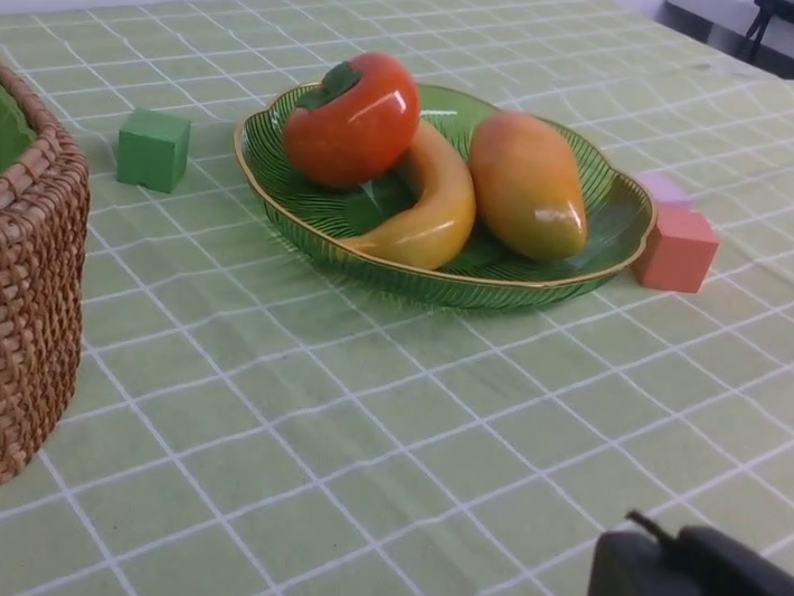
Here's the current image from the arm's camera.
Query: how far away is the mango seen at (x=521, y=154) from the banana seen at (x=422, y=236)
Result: About 81 mm.
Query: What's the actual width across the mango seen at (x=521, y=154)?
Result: The mango seen at (x=521, y=154): about 59 mm.
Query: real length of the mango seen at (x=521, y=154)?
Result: I'd guess 93 mm.
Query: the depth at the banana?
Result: Depth: 550 mm.
